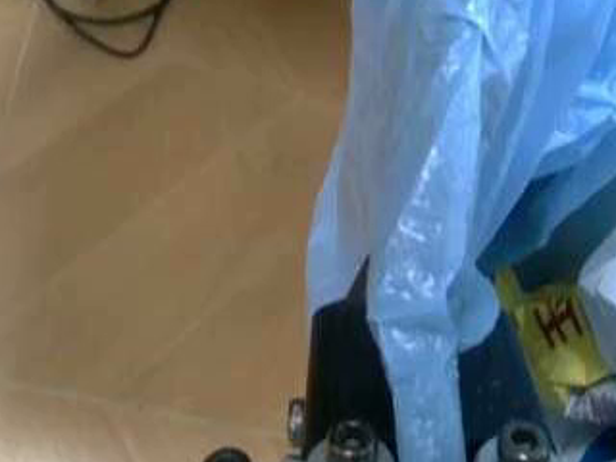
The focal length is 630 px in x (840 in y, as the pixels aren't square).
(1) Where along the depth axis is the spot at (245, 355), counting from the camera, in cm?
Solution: I'd estimate 85.3 cm.
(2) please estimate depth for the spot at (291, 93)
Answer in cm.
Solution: About 99.2 cm from the camera.
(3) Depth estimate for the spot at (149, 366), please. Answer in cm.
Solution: 82.7 cm or so.
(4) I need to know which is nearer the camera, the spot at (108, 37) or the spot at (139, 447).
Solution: The spot at (139, 447), by the look of it.
